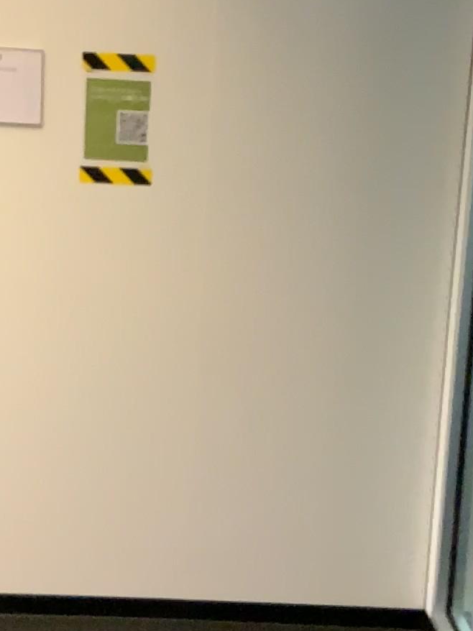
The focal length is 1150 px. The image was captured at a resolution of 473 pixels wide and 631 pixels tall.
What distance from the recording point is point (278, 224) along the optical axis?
3366mm

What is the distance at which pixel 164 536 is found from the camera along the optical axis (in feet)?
11.6

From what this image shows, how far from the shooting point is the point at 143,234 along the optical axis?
335cm

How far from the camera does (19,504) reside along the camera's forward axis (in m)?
3.48

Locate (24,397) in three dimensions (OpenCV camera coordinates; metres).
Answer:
(-0.63, 0.24, 3.42)

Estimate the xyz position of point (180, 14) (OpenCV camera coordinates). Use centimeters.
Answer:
(-16, -85, 323)

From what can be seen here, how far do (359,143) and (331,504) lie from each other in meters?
1.10

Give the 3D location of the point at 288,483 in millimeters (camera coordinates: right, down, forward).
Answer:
(159, 506, 3517)

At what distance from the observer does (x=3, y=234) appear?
10.9 feet

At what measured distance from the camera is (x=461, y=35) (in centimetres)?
327

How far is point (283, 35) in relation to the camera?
3.26m

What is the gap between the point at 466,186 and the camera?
3.32 metres

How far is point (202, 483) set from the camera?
351 centimetres
